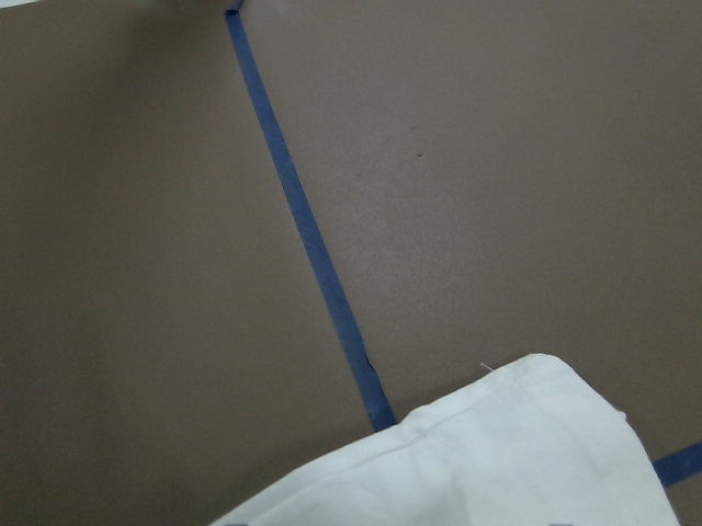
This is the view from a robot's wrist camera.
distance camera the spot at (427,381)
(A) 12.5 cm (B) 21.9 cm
B
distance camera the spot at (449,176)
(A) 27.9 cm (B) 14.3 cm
A
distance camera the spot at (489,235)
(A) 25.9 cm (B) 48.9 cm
A
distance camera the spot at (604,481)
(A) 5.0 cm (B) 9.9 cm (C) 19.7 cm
C
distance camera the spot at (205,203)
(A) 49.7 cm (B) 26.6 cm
B
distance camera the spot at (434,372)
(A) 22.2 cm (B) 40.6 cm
A
